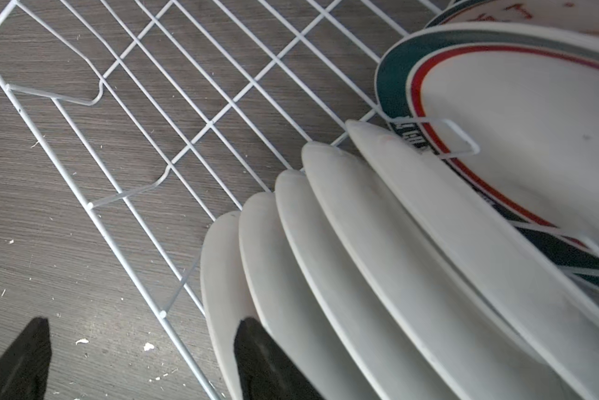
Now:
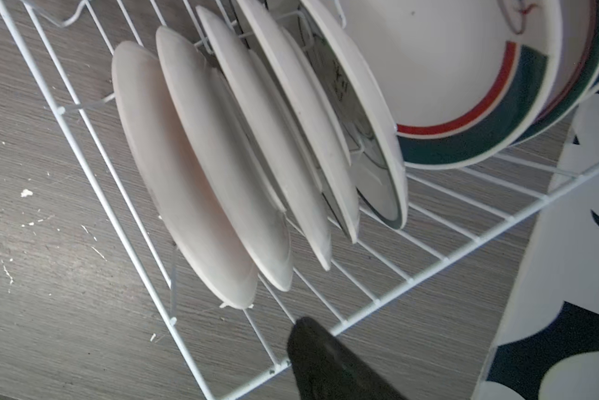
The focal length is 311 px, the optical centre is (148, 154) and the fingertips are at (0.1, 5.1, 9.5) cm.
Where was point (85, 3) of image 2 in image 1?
[170, 167]
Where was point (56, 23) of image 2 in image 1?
[149, 183]
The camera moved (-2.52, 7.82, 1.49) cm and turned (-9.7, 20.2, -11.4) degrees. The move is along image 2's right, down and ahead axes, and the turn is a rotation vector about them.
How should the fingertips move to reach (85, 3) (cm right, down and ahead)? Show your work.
Match in image 1: (170, 167)
Lens distortion: small, but non-square pixels can throw off triangulation
Depth by eye ≈ 28.4 cm
Right of the camera ≈ -5.8 cm
Down from the camera ≈ -12.8 cm
Offset = (right, down, depth) - fingertips = (-5.8, -12.8, 28.4) - (0.1, 5.1, 9.5) = (-5.9, -17.9, 18.9) cm
Between the fingers? no
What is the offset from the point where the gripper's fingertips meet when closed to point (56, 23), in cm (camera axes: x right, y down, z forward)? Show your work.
Match in image 1: (149, 183)
Lens distortion: small, but non-square pixels can throw off triangulation
Depth by eye ≈ 28.0 cm
Right of the camera ≈ -8.2 cm
Down from the camera ≈ -11.0 cm
Offset = (right, down, depth) - fingertips = (-8.2, -11.0, 28.0) - (0.1, 5.1, 9.5) = (-8.3, -16.1, 18.5) cm
Between the fingers? no
